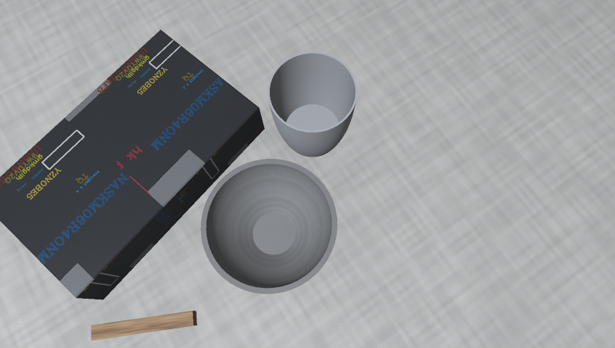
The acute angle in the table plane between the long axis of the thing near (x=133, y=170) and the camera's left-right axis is 50°.
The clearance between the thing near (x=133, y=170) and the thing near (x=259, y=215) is 0.6 inches.
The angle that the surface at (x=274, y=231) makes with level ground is 0°.
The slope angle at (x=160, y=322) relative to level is 0°.
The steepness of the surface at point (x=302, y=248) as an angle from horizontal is 45°.
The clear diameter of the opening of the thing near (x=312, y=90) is 2.1 inches.
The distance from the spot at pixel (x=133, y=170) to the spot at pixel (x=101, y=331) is 4.1 inches.
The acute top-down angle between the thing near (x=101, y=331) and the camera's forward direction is 84°.
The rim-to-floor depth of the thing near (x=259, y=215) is 1.5 inches.
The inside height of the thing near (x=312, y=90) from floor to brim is 2.4 inches.
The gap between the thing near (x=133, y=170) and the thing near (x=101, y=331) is 0.6 inches.
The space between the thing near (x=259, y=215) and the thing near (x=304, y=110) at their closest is 0.5 inches.
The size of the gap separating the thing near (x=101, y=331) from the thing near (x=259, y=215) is 1.5 inches.
